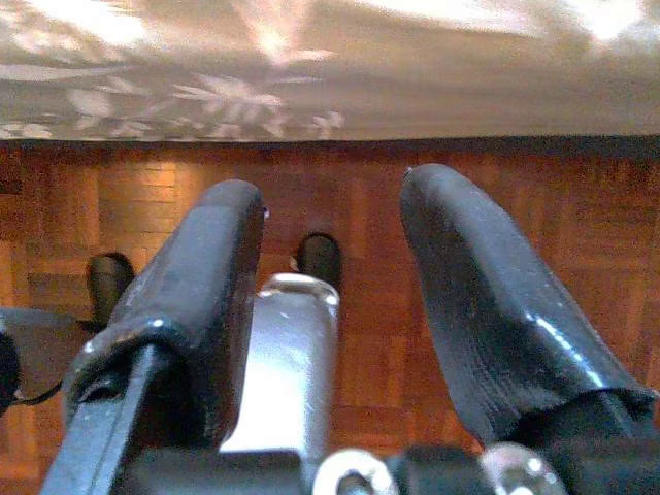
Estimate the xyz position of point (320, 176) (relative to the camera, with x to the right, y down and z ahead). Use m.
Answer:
(-0.009, -0.109, 0.671)

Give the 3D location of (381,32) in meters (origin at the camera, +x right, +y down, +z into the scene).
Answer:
(0.035, -0.132, 0.255)

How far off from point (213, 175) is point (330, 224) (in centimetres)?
20.6

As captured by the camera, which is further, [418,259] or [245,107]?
[245,107]

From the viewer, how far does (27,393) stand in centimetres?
37.5

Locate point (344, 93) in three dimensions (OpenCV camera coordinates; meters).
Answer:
(0.015, -0.116, 0.317)

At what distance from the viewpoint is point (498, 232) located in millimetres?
67

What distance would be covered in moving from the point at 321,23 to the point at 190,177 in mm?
478

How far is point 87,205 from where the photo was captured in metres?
0.69

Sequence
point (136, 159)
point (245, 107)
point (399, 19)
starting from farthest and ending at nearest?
point (136, 159)
point (245, 107)
point (399, 19)

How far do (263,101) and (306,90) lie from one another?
49mm

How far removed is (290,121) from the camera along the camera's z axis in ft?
1.27

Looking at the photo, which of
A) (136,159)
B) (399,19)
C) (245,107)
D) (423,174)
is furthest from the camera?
(136,159)

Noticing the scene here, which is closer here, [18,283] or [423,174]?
[423,174]

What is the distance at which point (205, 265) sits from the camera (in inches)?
2.46

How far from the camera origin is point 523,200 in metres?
0.67

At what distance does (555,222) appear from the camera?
677mm

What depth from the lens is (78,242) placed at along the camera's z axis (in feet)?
2.29

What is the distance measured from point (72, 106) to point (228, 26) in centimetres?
17.3

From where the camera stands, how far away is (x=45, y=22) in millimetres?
264

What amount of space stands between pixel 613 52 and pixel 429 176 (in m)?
0.26

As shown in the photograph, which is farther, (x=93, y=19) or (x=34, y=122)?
(x=34, y=122)

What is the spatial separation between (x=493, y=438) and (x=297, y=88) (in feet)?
0.95
